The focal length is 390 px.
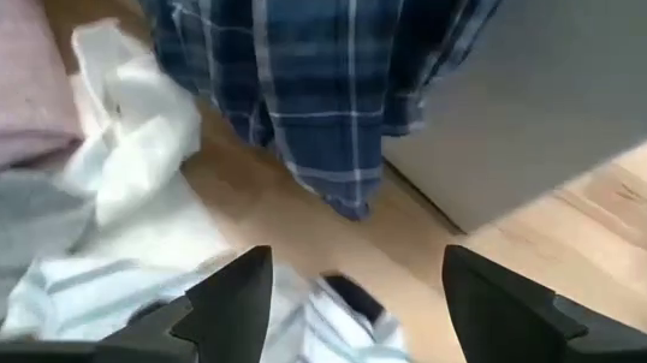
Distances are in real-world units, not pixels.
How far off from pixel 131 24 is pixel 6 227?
18.4 centimetres

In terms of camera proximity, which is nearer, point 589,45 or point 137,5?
point 589,45

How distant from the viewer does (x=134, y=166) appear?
22.0 cm

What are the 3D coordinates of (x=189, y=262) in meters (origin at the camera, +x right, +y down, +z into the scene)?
(-0.078, 0.047, 0.223)

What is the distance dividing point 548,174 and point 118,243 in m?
0.229

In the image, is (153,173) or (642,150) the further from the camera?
(642,150)

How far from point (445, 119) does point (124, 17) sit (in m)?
0.266

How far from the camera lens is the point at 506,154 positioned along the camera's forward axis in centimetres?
18.9

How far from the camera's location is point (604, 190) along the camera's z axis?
0.294 m

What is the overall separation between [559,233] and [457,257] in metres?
0.226

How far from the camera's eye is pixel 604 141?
0.147 m

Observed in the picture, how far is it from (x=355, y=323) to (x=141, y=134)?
165 mm

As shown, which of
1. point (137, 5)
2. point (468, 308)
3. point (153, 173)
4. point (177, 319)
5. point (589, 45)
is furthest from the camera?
point (137, 5)

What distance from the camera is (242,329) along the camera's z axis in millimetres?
77

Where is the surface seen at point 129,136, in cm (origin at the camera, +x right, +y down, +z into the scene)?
(-11.5, -2.7, 22.8)

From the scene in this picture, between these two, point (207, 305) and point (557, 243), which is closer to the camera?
point (207, 305)

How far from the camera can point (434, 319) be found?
0.245 metres

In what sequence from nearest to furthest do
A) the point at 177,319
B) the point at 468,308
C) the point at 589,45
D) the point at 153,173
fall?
1. the point at 177,319
2. the point at 468,308
3. the point at 589,45
4. the point at 153,173

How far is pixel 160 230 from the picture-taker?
0.732 feet

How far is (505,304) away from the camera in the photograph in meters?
0.074

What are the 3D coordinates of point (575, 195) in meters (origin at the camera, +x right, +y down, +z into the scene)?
(0.187, 0.011, 0.289)

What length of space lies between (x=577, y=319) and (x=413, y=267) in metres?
0.196

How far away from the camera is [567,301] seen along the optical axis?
0.072 meters
